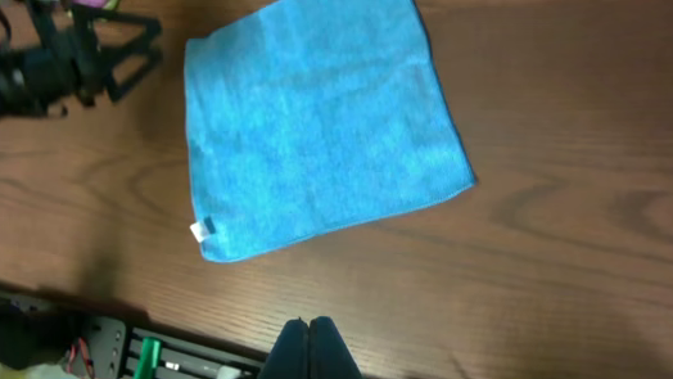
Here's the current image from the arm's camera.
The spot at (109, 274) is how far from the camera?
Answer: about 50.9 centimeters
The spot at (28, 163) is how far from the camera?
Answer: about 59.1 centimeters
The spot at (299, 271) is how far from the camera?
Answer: about 43.9 centimeters
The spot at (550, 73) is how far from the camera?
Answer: about 40.8 centimeters
